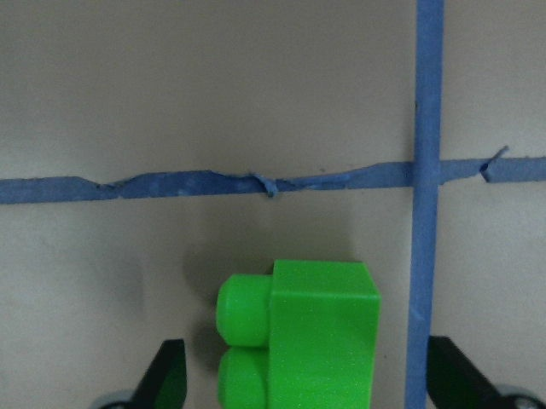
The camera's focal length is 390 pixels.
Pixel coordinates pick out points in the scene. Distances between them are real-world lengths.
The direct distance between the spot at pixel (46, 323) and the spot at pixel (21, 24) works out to 12 centimeters.
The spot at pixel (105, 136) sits 15 centimeters from the camera.
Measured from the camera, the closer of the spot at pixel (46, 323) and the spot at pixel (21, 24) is the spot at pixel (21, 24).
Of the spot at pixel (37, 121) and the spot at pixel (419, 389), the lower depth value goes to the spot at pixel (37, 121).
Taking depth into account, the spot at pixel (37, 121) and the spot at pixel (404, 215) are 15 centimeters apart.
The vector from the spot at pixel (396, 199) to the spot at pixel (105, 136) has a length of 12 centimeters.
